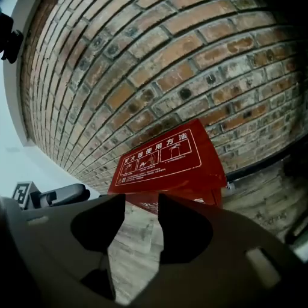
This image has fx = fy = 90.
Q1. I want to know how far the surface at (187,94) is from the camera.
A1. 9.3 in.

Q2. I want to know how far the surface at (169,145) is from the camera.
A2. 10.3 in.

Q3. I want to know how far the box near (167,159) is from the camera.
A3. 9.2 in.

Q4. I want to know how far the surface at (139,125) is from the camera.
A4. 13.2 in.

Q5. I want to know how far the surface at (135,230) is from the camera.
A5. 26.3 in.

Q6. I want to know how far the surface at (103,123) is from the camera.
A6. 13.4 in.

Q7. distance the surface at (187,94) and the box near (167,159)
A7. 7.9 in.

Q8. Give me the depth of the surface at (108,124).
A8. 13.4 in.

